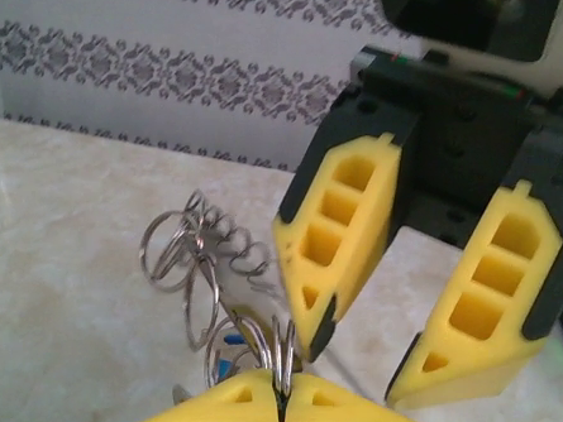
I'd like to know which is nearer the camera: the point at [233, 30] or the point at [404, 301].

The point at [404, 301].

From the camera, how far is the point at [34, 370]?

0.342 meters.

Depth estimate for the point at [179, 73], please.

0.670 meters.

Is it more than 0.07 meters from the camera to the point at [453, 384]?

Yes.

